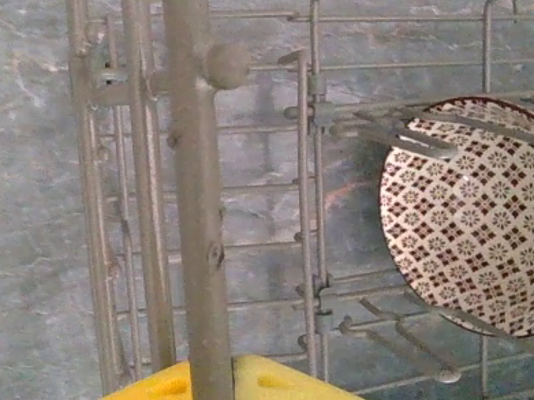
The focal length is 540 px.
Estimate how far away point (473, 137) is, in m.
0.28
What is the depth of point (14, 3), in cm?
27.2
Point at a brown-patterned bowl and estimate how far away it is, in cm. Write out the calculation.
Position in the image: (496, 230)
Opposite edges: (459, 307), (533, 113)
Apparent size = √((533 − 459)² + (307 − 113)²) = 208 px
Actual size ≈ 11.2 cm
Distance = focal length × actual size ÷ apparent size = 540 × 11.2 ÷ 208 = 29.1 cm
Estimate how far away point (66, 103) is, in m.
0.28
